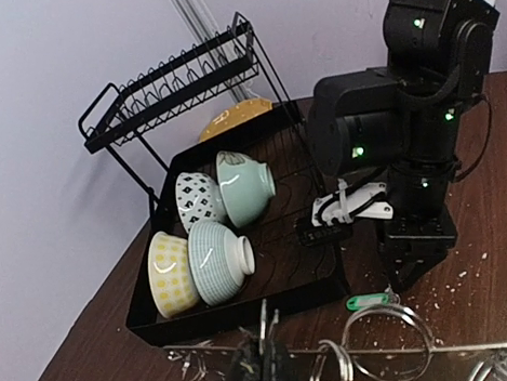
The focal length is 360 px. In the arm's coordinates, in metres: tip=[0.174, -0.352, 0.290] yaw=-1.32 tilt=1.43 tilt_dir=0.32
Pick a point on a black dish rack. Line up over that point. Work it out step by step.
Black dish rack: at (211, 75)
Going straight down, the gripper lands: below the image
Offset right in the image: about -0.077 m
Offset up in the image: about 0.359 m
Image right, in the arm's axes = (cos(yaw), sin(yaw)) = (cos(-1.32), sin(-1.32)) = (0.248, -0.969)
Image up, in the arm's axes = (-sin(yaw), cos(yaw)) = (0.969, 0.248)
Move = offset right * image right + offset up * image up = -0.077 * (0.248, -0.969) + 0.359 * (0.969, 0.248) = (0.329, 0.164) m
Goal = tip + move = (0.174, -0.352) + (0.329, 0.164) = (0.503, -0.188) m
Distance to move = sqrt(0.329^2 + 0.164^2) = 0.368 m
Lined up to begin with (within 0.02 m)? 0.368 >= 0.02, so no
